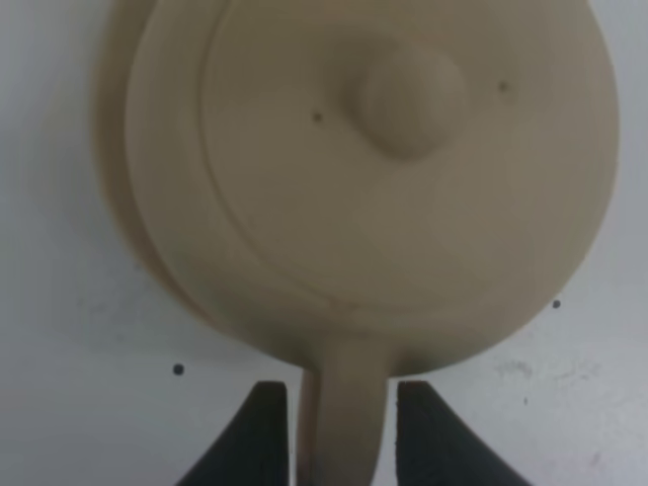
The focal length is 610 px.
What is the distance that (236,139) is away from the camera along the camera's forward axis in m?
0.118

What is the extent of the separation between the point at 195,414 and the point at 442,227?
0.322ft

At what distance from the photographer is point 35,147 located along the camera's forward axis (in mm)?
161

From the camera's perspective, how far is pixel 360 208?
12.0 cm

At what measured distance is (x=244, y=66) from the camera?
0.119 m

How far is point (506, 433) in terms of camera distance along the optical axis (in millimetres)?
187

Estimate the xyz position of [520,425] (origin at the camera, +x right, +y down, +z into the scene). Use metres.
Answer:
(0.060, 0.055, 0.187)

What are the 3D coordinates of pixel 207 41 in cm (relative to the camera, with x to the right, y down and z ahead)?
(-2.2, -3.8, 11.9)

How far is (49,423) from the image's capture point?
175mm

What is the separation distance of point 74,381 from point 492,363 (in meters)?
0.120

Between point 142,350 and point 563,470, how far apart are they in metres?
0.132

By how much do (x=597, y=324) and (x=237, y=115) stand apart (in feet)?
0.414

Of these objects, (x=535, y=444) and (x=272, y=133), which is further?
(x=535, y=444)

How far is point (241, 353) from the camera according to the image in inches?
6.94

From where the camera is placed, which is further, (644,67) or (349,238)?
(644,67)

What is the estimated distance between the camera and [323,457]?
107 mm

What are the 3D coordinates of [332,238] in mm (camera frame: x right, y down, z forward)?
(2, -1, 118)

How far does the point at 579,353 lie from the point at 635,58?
85 mm

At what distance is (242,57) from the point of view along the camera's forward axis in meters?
0.119

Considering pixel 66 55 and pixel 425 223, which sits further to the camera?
pixel 66 55
